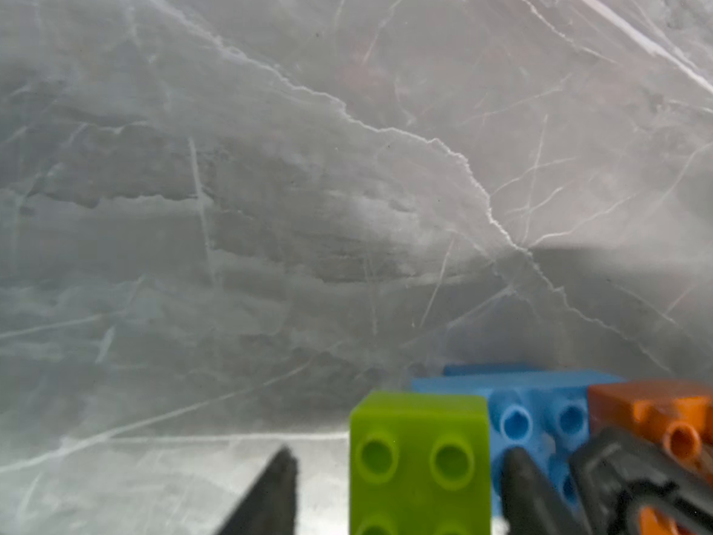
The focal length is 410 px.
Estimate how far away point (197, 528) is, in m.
0.131
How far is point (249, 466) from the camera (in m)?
0.135
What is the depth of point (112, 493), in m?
0.128
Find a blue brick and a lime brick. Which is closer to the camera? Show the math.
Blue brick: pixel (537, 403), depth: about 10.6 cm
Lime brick: pixel (420, 453), depth: about 8.0 cm
Compare the depths: 8.0 < 10.6
Answer: lime brick
